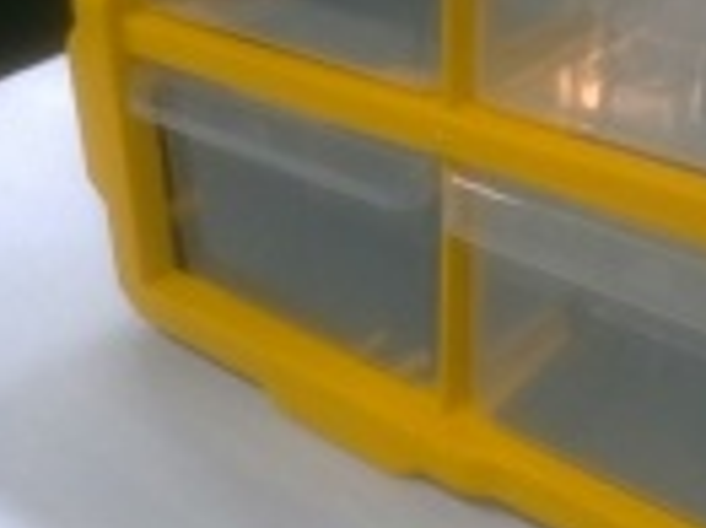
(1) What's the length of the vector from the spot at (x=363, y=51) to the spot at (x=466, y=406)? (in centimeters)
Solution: 10.6 centimeters
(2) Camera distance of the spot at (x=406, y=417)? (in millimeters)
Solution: 340 millimeters
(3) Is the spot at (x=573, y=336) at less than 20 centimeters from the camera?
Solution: no
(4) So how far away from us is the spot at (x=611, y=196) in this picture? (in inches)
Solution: 10.4 inches
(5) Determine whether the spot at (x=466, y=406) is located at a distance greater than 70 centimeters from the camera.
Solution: no
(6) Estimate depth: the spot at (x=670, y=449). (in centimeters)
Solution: 29.7 centimeters
